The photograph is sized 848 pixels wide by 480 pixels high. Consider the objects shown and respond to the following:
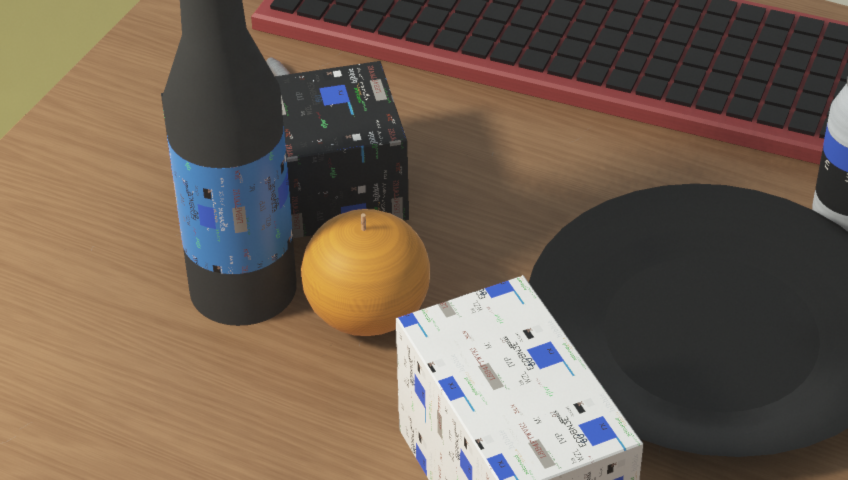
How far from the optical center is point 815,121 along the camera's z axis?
3.592ft

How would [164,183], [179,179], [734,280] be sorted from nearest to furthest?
[179,179]
[734,280]
[164,183]

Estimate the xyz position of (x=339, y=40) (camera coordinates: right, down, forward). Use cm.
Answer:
(-5.4, -12.8, 117.0)

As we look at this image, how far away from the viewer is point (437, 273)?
1029mm

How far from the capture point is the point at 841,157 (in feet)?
3.325

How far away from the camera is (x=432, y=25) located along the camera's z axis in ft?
3.839

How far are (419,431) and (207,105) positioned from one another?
19.3 cm

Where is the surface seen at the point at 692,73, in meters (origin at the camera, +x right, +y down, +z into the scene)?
(0.166, -0.103, 1.129)

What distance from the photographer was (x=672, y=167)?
1092 mm

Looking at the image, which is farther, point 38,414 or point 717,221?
point 717,221

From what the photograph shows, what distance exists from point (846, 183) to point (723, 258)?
80 mm

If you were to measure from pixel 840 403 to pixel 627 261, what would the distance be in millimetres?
151

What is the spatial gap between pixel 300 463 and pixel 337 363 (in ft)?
0.232

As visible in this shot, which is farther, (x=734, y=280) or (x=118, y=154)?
(x=118, y=154)

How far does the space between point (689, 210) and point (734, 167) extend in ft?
0.214

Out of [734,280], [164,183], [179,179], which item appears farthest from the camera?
[164,183]

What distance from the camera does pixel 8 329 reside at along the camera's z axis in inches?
39.40

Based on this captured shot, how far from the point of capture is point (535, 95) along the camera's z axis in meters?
1.138

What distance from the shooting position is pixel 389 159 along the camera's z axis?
1.025 meters

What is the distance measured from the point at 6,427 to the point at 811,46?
1.796ft

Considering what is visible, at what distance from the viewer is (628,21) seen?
116.9cm

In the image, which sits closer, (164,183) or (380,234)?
(380,234)

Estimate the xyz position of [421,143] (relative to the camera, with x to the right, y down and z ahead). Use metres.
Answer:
(-0.002, -0.059, 1.110)
